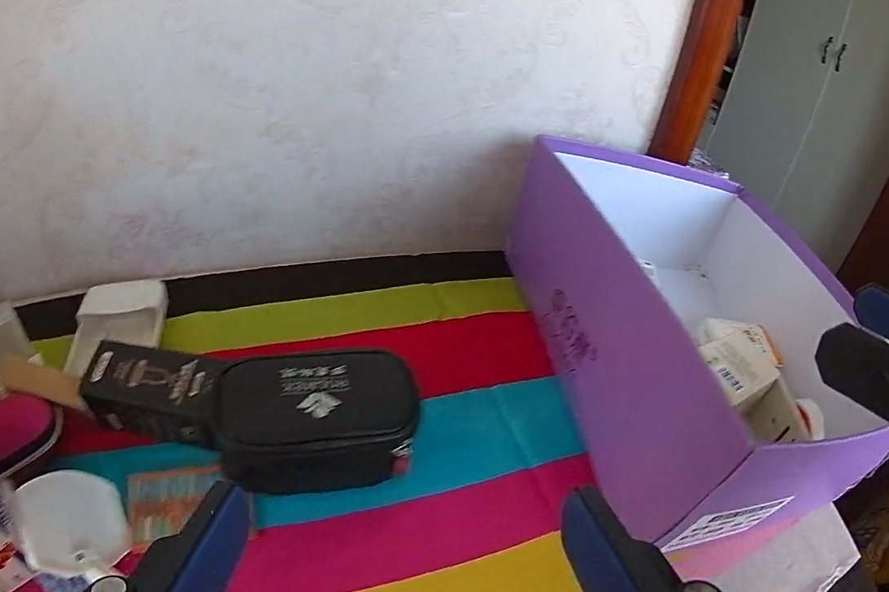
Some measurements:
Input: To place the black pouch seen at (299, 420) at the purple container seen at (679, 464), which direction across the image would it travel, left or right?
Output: Right.
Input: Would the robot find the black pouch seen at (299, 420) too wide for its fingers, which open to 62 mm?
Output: Yes.
